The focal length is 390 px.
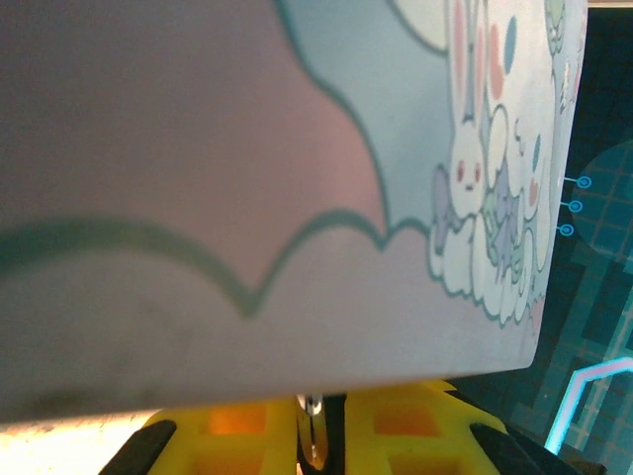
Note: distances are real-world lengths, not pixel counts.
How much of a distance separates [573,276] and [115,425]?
622 millimetres

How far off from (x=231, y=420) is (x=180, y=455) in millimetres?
11

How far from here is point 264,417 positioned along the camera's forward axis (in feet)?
0.209

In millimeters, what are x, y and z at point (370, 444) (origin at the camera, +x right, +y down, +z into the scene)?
(8, 31, 57)

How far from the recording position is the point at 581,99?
56.8cm

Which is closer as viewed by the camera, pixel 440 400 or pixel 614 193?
pixel 440 400

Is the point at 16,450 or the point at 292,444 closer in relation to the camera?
the point at 292,444

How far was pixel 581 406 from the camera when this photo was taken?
55.2cm

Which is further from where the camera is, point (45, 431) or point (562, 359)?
point (562, 359)

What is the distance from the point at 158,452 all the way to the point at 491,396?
2.210ft

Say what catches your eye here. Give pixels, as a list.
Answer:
- tin (297,198)

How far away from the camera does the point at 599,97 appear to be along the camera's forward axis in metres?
0.557

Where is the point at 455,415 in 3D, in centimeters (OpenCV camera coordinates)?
(2.3, 3.0, 6.3)

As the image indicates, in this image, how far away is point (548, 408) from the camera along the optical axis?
0.572 m

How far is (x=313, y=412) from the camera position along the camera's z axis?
0.064 meters

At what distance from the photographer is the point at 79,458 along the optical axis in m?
0.129

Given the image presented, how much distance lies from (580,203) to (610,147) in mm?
87

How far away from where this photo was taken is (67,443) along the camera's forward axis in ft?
0.403
